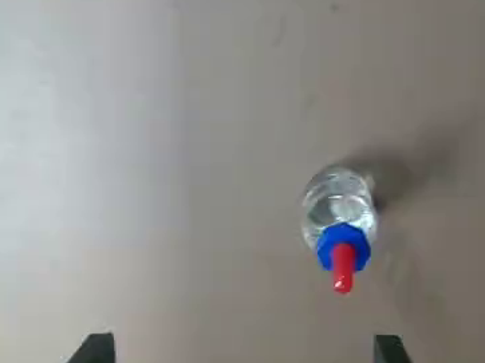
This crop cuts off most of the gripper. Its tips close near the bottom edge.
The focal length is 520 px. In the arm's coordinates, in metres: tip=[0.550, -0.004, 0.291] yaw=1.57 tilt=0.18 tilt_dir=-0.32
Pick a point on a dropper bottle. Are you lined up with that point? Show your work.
Dropper bottle: at (342, 214)
Where the gripper would land: (286, 132)
Gap right in the image ≈ 0.042 m
Gap up in the image ≈ -0.043 m
Image right, in the arm's axes = (cos(yaw), sin(yaw)) = (cos(1.57), sin(1.57)) = (0.001, 1.000)
Image up, in the arm's axes = (-sin(yaw), cos(yaw)) = (-1.000, 0.001)
Move = gap right · image right + gap up · image up = 0.042 · (0.001, 1.000) + (-0.043) · (-1.000, 0.001) = (0.043, 0.042) m
Target = tip + move = (0.550, -0.004) + (0.043, 0.042) = (0.593, 0.038) m
Distance to move = √(0.043² + 0.042²) = 0.060 m
Lined up (within 0.02 m)? 0.060 ≥ 0.02, so no
